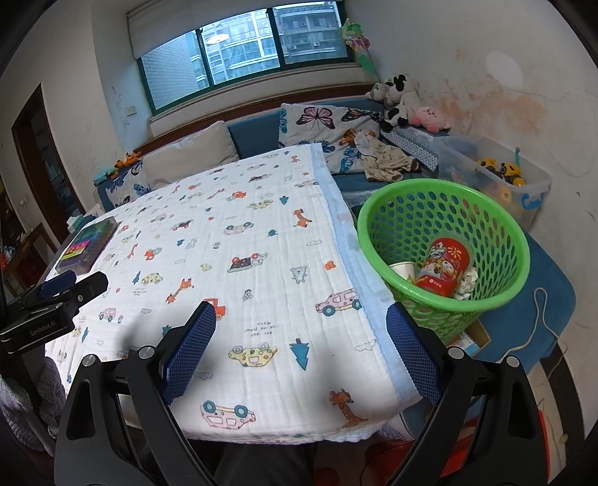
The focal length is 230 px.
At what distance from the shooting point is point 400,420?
0.348 metres

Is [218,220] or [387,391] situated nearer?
[387,391]

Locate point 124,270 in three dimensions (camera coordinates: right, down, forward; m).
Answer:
(-0.352, 0.059, 0.357)

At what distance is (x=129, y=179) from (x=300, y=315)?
5.235ft

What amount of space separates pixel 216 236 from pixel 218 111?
175.0 cm

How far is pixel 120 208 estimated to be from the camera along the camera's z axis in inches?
26.46

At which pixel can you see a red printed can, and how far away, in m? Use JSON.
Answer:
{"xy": [443, 267], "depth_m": 0.287}

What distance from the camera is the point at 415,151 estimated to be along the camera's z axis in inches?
38.80

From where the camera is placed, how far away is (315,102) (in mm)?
1327

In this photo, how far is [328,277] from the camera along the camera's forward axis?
0.261 m

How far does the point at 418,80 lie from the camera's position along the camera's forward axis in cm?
99.6

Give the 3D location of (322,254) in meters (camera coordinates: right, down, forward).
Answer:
(0.028, 0.016, 0.292)

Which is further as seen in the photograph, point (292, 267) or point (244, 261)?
point (244, 261)

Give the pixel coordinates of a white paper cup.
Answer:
(402,270)

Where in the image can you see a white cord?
[537, 317]

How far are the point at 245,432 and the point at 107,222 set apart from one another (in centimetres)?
67.2

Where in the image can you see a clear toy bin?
[494, 179]

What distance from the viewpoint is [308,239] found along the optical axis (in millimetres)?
321

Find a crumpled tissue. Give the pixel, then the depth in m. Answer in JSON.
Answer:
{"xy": [467, 284], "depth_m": 0.333}

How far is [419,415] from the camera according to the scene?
33.2cm

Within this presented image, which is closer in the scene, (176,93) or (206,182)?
(206,182)

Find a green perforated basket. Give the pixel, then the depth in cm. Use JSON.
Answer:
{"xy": [444, 239], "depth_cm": 32.1}

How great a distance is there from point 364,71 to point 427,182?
199.4cm
